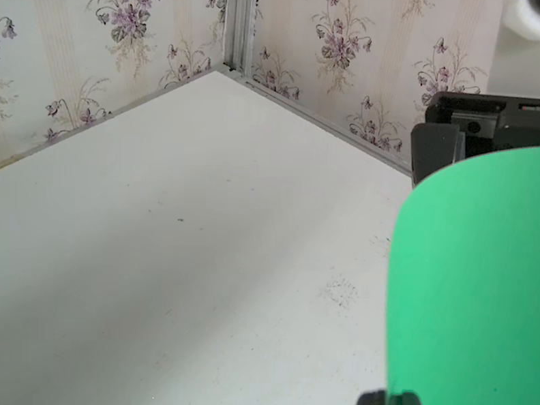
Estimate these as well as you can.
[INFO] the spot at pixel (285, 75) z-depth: 0.95 m
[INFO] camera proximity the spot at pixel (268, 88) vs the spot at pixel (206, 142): The spot at pixel (206, 142)
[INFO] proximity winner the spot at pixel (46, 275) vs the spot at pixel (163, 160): The spot at pixel (46, 275)
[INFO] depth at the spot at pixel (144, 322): 0.54 m
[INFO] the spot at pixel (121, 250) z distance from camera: 0.60 m
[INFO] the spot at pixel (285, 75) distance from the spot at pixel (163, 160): 0.35 m
